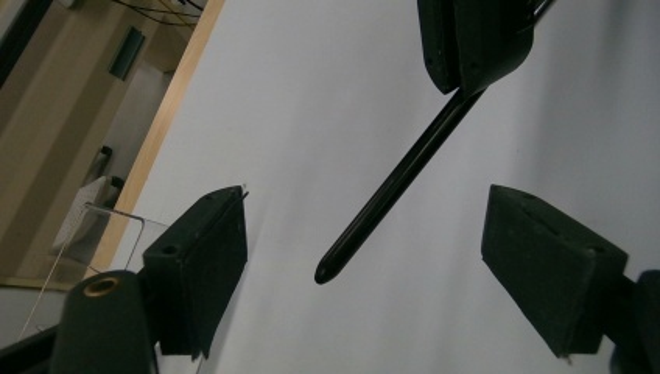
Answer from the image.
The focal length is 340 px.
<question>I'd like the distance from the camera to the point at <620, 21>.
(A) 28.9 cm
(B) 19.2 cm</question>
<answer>B</answer>
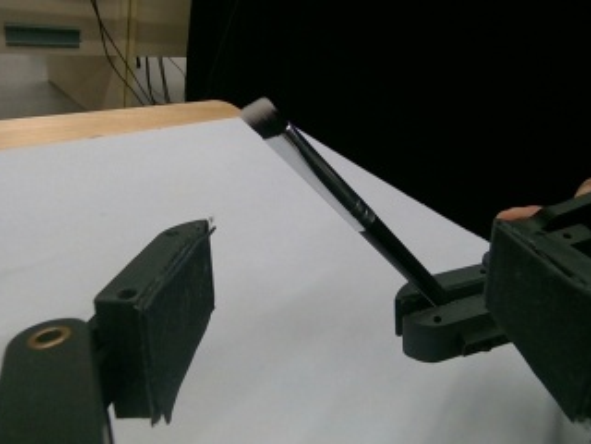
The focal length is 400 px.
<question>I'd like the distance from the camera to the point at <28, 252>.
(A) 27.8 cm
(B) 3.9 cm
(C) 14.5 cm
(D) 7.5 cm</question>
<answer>A</answer>
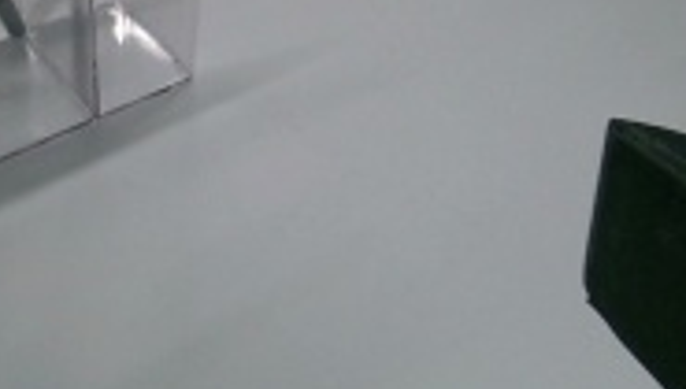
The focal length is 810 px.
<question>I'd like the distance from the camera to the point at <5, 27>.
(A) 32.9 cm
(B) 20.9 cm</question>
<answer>B</answer>
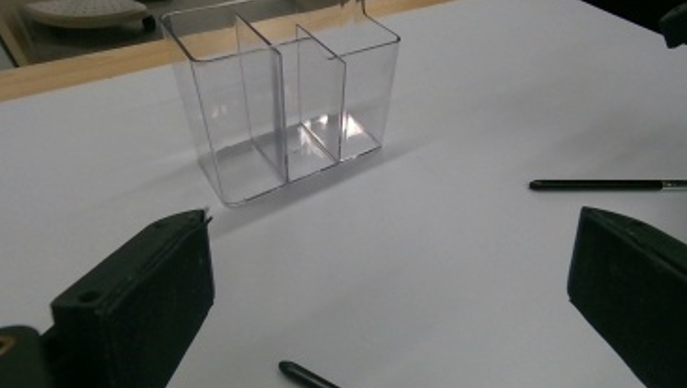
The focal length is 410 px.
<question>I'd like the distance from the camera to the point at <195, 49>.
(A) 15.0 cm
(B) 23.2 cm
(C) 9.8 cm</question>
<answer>B</answer>
